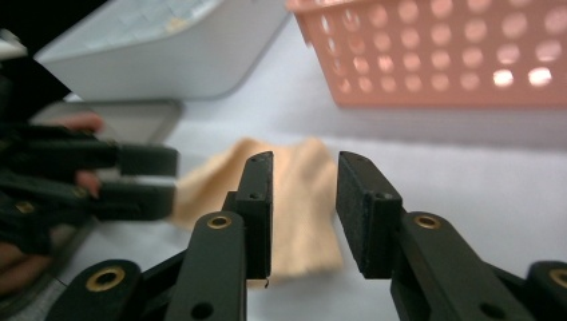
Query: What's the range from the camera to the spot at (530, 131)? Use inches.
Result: The depth is 6.1 in.
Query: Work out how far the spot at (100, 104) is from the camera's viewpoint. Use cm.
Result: Approximately 39.5 cm.
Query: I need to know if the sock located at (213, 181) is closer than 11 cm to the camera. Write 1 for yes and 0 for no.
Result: 0
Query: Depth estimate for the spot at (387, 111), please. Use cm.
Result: Estimated at 20.3 cm.
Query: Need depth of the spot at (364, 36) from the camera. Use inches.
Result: Somewhere near 6.6 in.
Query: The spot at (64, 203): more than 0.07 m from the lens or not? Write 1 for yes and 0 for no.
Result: 1
